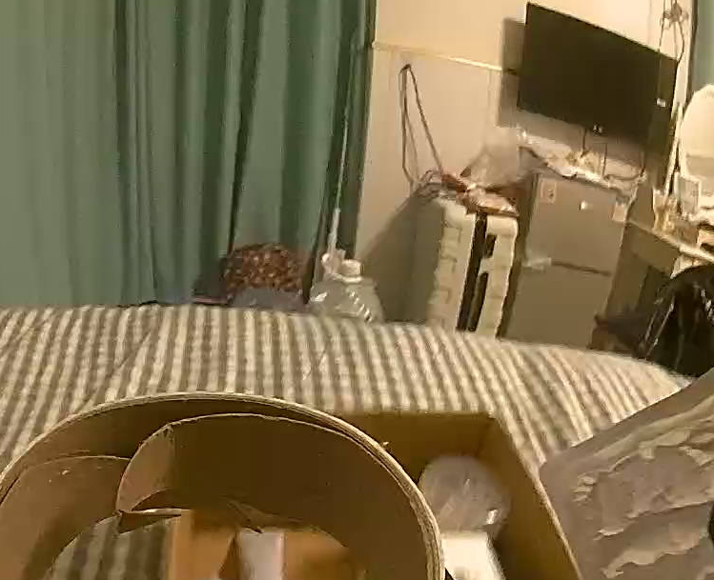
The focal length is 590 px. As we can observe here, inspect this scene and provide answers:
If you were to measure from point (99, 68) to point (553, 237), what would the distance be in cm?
163.2

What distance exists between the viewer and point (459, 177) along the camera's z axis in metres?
2.104

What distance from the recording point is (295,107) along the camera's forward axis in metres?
2.254

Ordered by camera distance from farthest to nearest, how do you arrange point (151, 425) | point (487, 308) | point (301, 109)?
point (301, 109), point (487, 308), point (151, 425)

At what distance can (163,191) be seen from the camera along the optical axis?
2.214 meters

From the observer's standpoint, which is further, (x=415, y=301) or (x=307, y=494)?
(x=415, y=301)

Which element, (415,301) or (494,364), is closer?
(494,364)

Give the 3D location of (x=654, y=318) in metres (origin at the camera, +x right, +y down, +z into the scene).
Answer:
(0.796, 0.035, 1.419)

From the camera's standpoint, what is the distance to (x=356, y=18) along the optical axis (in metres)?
2.112

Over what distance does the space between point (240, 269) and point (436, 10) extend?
1.291m

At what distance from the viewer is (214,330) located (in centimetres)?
62.4

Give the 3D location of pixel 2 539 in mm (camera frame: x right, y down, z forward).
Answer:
(-62, 44, 84)

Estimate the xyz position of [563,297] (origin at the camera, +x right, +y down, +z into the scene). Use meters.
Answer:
(0.752, 0.000, 2.040)

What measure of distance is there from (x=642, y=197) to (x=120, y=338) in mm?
2262

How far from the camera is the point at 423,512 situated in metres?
0.099

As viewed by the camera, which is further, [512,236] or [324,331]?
[512,236]

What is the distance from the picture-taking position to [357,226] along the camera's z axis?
91.30 inches

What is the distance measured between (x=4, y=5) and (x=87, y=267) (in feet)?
3.122

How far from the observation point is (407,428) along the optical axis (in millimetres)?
391

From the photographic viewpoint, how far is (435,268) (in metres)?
1.963

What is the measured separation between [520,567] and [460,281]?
165.2cm

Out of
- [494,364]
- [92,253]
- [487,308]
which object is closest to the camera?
[494,364]

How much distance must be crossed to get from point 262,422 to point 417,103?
222.5 centimetres
